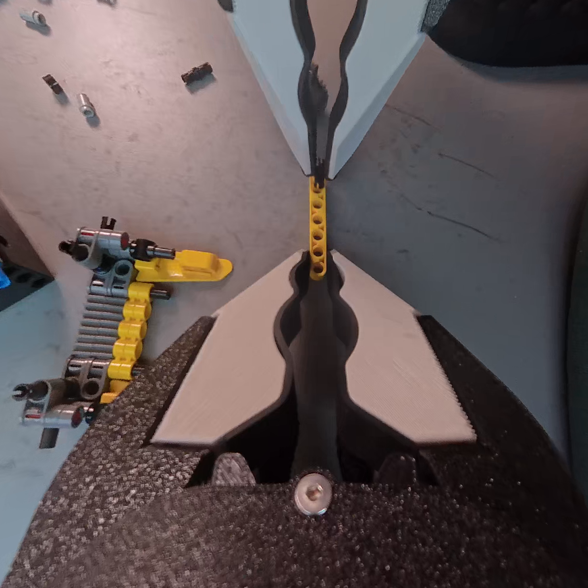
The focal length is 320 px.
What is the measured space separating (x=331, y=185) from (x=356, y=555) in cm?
15.1

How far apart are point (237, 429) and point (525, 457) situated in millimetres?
56

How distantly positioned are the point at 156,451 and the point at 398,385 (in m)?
0.05

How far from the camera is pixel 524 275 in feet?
0.52

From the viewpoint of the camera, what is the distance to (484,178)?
17.1 centimetres

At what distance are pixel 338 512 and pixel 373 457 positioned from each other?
0.03 m

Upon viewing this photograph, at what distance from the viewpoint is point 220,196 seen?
0.527 ft

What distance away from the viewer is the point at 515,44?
178mm

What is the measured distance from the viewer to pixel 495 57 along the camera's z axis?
0.18 meters

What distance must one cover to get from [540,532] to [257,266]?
0.425 ft

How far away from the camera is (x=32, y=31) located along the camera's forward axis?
17.4 cm

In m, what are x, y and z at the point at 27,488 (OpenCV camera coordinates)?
(-0.098, 0.072, 0.131)

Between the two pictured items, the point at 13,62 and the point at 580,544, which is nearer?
the point at 580,544

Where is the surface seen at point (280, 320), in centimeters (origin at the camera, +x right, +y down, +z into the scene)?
(-0.3, 0.8, 9.6)

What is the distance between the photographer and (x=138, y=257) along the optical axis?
0.451 feet

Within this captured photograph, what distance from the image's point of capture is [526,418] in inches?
2.53

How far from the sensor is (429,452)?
0.06m

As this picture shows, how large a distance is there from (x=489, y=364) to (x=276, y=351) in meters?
0.12

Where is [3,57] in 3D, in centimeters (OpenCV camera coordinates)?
(-14.0, -11.5, 17.0)
